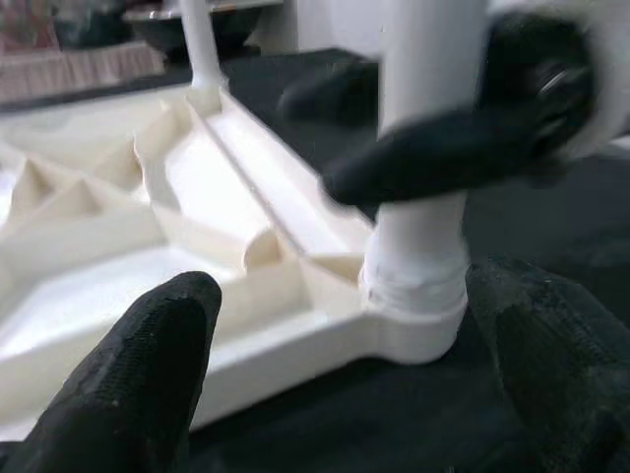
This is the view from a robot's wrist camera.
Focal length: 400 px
Query: How far back from the lens is the spot at (526, 378), in inches? Roughly is fine. Leave out the unit.
Result: 3
Query: Which has the larger distance to the camera, the spot at (509, 363) or the spot at (390, 381)?
Result: spot at (390, 381)
Query: How much further from the camera does the spot at (451, 321) appear to be than the spot at (580, 390), in inches? Roughly is fine. Leave out the unit.
Result: 5
Query: So how far is the spot at (580, 390) from the spot at (427, 296), in inches? Roughly is fine. Leave out the unit.
Result: 5
